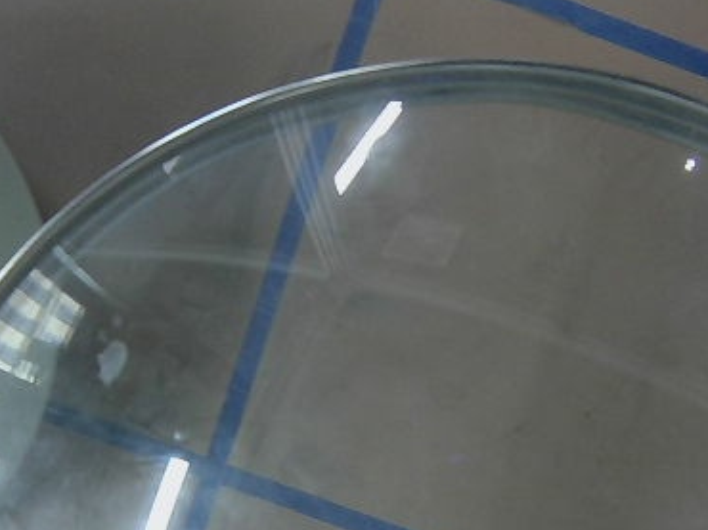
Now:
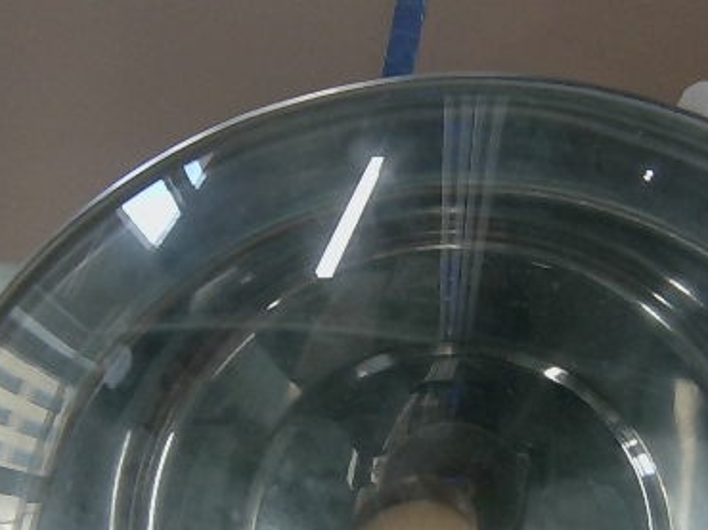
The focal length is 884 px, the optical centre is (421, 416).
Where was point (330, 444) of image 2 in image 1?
out of view
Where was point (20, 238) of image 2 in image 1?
out of view
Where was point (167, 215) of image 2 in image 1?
out of view
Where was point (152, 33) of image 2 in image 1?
out of view
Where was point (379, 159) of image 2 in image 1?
out of view
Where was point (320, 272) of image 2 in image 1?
out of view
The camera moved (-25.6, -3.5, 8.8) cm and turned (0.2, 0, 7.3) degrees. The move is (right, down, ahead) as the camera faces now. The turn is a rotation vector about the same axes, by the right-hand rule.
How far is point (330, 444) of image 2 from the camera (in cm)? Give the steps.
Match in image 1: out of view, so can't triangulate
Depth ≈ 26.1 cm
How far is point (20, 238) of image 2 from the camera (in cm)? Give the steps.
Match in image 1: out of view, so can't triangulate
Depth ≈ 30.7 cm
